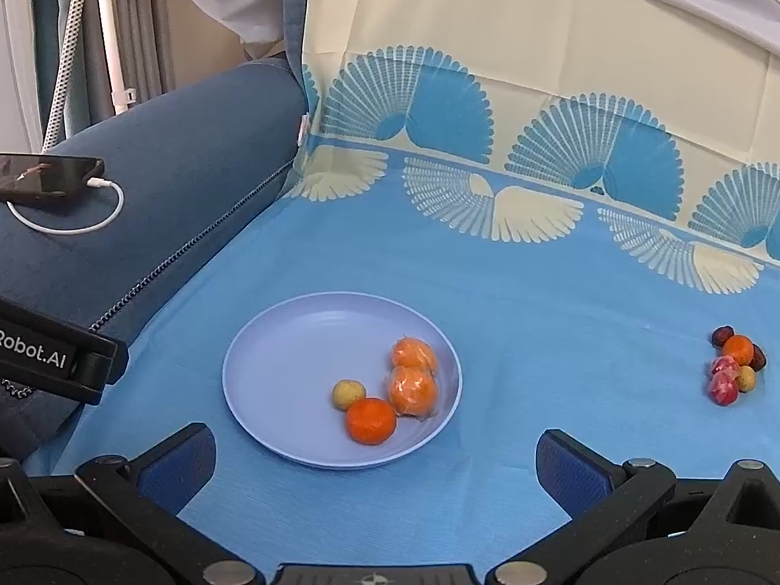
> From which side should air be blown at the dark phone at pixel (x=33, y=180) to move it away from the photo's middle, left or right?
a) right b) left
a
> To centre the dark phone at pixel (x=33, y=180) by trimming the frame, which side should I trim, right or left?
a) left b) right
b
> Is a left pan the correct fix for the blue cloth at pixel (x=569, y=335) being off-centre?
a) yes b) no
b
